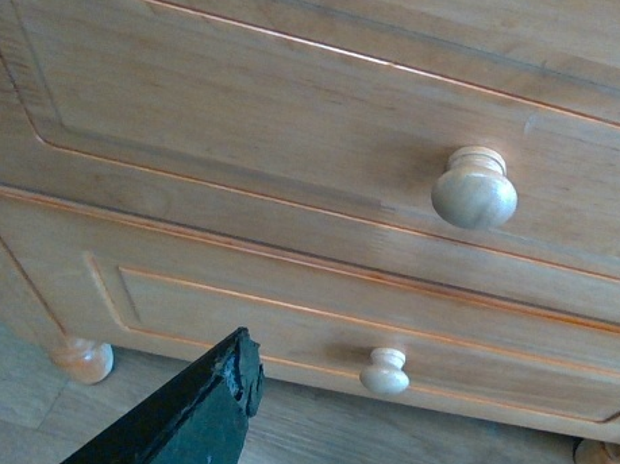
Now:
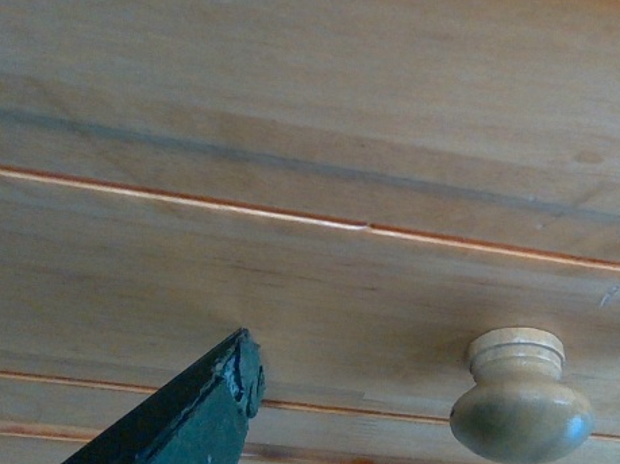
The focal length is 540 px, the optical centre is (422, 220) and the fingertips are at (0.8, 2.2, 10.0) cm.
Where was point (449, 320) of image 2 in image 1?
[436, 137]
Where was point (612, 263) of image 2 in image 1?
[529, 99]
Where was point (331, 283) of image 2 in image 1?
[369, 103]
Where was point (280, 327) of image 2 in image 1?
[335, 136]
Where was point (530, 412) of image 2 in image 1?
[476, 180]
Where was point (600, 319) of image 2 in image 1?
[526, 143]
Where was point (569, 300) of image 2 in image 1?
[507, 125]
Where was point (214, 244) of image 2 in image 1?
[307, 70]
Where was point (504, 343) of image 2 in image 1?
[468, 153]
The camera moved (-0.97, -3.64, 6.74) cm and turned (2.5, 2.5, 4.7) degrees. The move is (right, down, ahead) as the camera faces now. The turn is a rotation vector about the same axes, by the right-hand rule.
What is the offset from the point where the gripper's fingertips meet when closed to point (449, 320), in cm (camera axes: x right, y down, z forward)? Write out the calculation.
Same point in image 1: (436, 137)
Lens distortion: small
Without the rotation = (436, 137) rotated by (-2.5, -2.5, -4.7) degrees = (407, 161)
Shift in y = 161 - 320 = -159 px
Pixels from centre = 161 - 220 = -59 px
Depth = (focal length × move down - pixels from centre × move ahead) / shift = (540 × (-3.64) - (-59) × 6.74) / (-159) = (-1965.6 - (-397.66)) / (-159) = -1567.94 / (-159) = 9.9 cm
Right of the camera = (x - centre x) × depth / focal length = (449 - 422) × 9.9 / 540 = 0.5 cm
Down from the camera = (y - centre y) × depth / focal length = (320 - 220) × 9.9 / 540 = 1.8 cm
From the fingertips = (right, down, depth) - fingertips = (0.5, 1.8, 9.9) - (0.8, 2.2, 10.0) = (-0.3, -0.4, -0.1) cm
Between the fingers? yes
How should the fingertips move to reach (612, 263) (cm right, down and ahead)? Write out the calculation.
Same point in image 1: (529, 99)
Lens distortion: small
Without the rotation = (529, 99) rotated by (-2.5, -2.5, -4.7) degrees = (495, 117)
Shift in y = 117 - 263 = -146 px
Pixels from centre = 117 - 220 = -103 px
Depth = (focal length × move down - pixels from centre × move ahead) / shift = (540 × (-3.64) - (-103) × 6.74) / (-146) = (-1965.6 - (-694.22)) / (-146) = -1271.38 / (-146) = 8.7 cm
Right of the camera = (x - centre x) × depth / focal length = (612 - 422) × 8.7 / 540 = 3.1 cm
Down from the camera = (y - centre y) × depth / focal length = (263 - 220) × 8.7 / 540 = 0.7 cm
From the fingertips = (right, down, depth) - fingertips = (3.1, 0.7, 8.7) - (0.8, 2.2, 10.0) = (2.3, -1.5, -1.3) cm
Between the fingers? no
